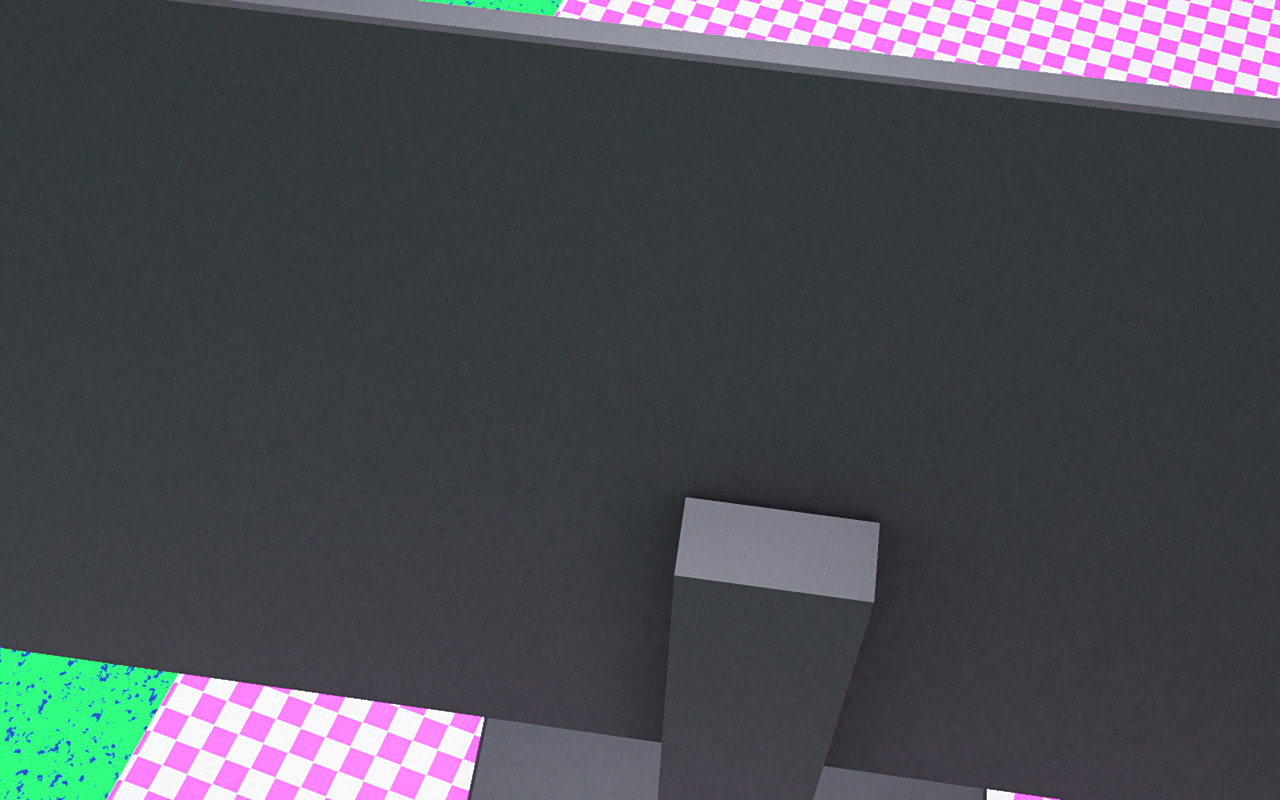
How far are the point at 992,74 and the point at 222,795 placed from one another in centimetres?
51.0

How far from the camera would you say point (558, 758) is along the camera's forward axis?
0.695 m

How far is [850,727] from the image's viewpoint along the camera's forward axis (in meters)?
0.579

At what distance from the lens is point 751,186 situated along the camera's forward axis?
346mm

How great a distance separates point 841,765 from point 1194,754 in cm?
12.8

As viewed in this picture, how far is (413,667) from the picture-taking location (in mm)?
591

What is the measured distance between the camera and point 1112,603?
475mm

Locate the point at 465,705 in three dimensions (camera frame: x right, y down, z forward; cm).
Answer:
(-6.7, 11.7, 61.4)

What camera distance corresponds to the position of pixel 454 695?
60.7 cm

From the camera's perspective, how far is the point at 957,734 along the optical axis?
22.46 inches

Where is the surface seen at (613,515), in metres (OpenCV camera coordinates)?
(-0.008, 0.034, 0.474)

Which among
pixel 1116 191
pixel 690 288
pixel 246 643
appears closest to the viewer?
pixel 1116 191

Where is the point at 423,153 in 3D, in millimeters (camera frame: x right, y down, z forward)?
(-47, -54, 352)

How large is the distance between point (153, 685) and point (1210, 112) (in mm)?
1579

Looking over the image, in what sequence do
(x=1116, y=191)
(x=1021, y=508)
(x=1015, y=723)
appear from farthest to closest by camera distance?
(x=1015, y=723), (x=1021, y=508), (x=1116, y=191)

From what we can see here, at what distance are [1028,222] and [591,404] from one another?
5.23 inches

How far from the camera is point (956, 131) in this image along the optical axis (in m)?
0.323

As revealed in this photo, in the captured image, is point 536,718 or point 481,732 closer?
point 536,718

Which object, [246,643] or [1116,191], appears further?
[246,643]

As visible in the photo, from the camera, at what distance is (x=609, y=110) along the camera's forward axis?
1.091 ft

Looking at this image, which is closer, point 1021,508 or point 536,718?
point 1021,508

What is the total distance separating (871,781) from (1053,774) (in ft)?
0.390

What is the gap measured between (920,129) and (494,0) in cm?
205.6
